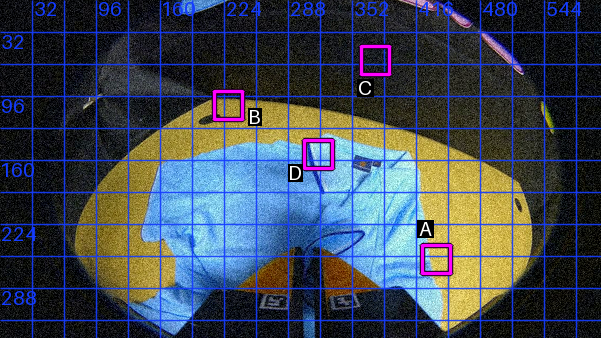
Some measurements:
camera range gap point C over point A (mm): 101
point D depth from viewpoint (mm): 237
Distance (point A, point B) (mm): 538
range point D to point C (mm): 219
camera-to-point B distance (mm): 395
